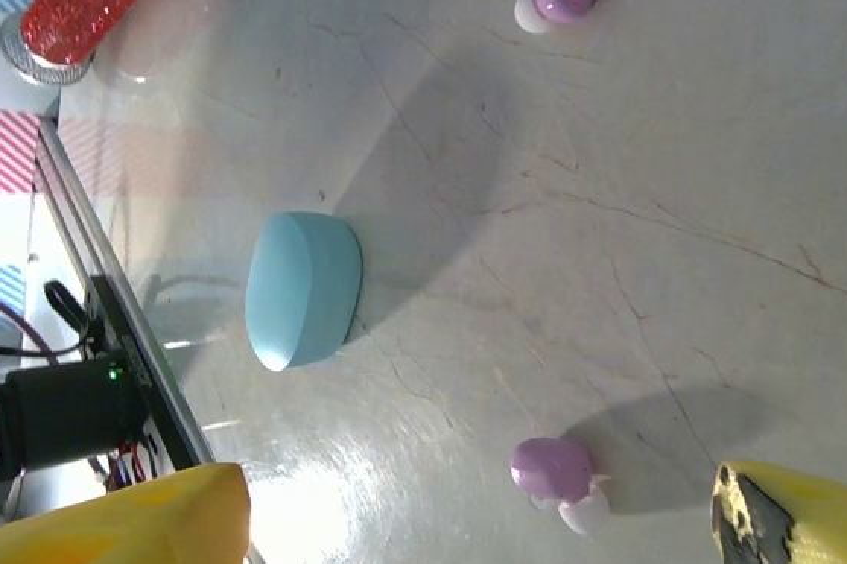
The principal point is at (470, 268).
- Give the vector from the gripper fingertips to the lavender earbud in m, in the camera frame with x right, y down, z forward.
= (0.021, 0.016, 0.053)
